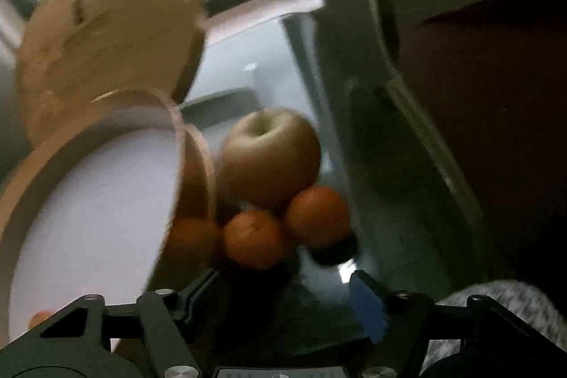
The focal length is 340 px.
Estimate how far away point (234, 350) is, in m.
0.236
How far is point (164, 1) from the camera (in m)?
0.353
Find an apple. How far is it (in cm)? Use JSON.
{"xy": [270, 153], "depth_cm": 22.1}
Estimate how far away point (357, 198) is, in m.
0.282
